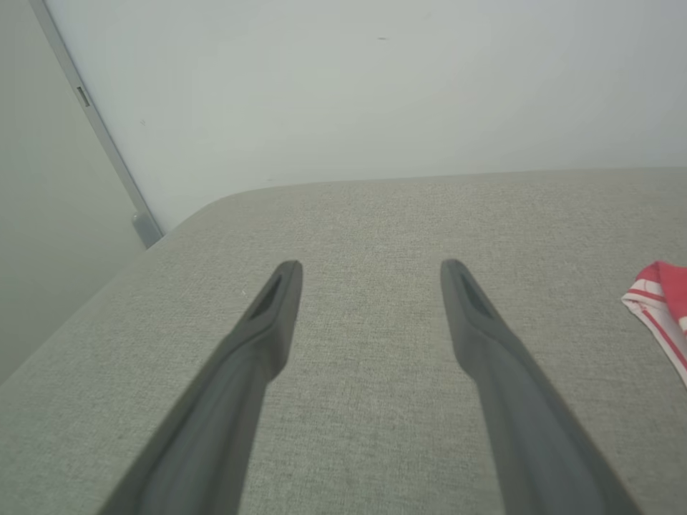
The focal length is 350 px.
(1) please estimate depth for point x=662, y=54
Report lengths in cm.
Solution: About 43.8 centimetres.
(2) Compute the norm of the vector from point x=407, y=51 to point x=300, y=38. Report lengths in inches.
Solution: About 7.1 inches.
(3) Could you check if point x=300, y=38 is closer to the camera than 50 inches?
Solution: Yes.
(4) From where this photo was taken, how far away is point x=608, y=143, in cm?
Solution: About 52.9 centimetres.
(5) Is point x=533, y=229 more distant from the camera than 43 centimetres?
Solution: No.
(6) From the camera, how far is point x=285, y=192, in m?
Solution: About 0.515 metres.
